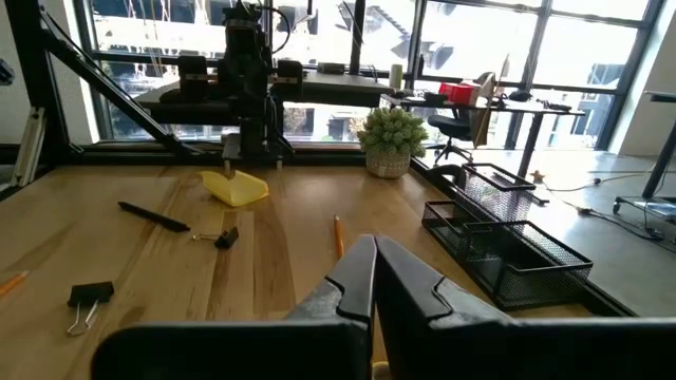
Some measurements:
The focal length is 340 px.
Nudging the black binder clip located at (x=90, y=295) sideways with fingers on its left side in the camera's view: away from the gripper or toward the gripper?
toward the gripper

Suppose a grasp at the current spot misses the black binder clip. Seen from the camera, which side of the empty grasp is the black binder clip on, right or left?
left

